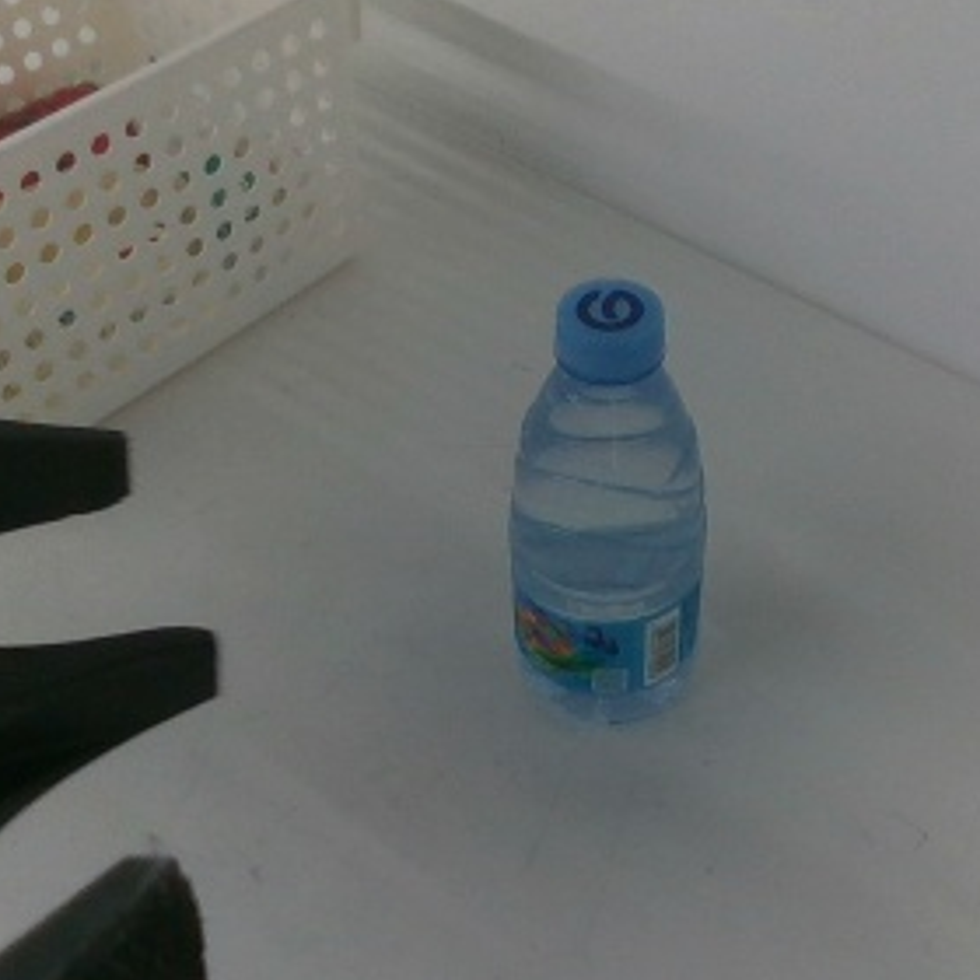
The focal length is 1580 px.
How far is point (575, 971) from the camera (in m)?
0.508
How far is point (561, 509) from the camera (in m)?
0.482
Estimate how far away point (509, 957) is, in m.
0.510
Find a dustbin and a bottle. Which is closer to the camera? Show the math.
Dustbin: at (82, 173), depth ~ 57.1 cm
Bottle: at (614, 523), depth ~ 47.9 cm
Depths: 47.9 < 57.1
Closer: bottle
